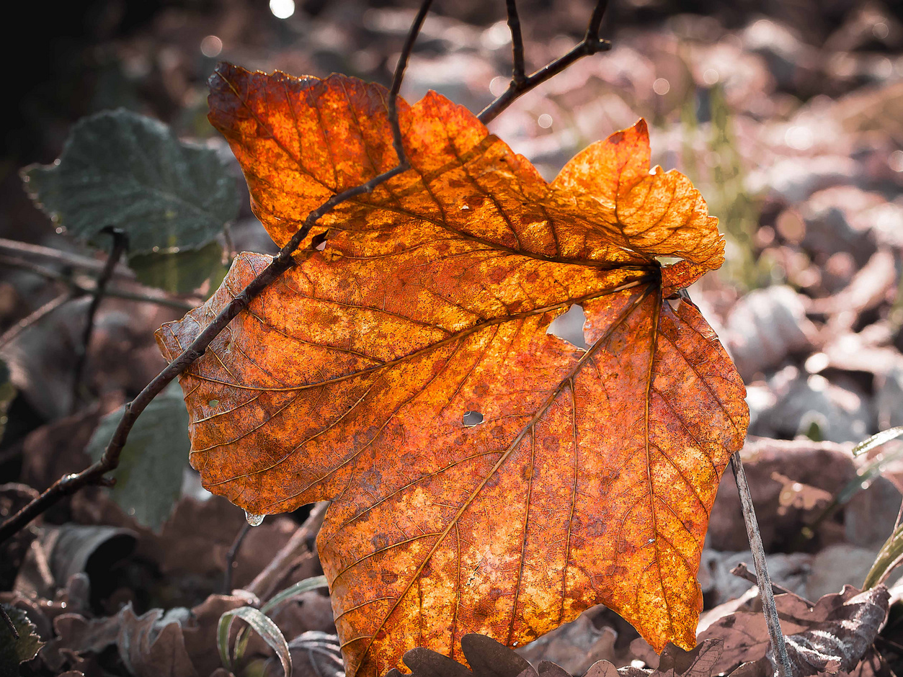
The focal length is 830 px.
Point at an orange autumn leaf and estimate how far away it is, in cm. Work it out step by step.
Pixel: (462, 350)
Endpoints: (228, 65), (653, 644)
Apparent span = √((653 - 228)² + (644 - 65)²) = 718 px
True span ≈ 14.5 cm
Depth = focal length · true span / apparent span = 830 · 14.5 / 718 = 16.8 cm
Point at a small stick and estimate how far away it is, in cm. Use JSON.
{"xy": [771, 617], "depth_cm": 16.4}
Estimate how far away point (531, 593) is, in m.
0.17
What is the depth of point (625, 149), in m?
0.14
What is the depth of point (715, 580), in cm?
23.2
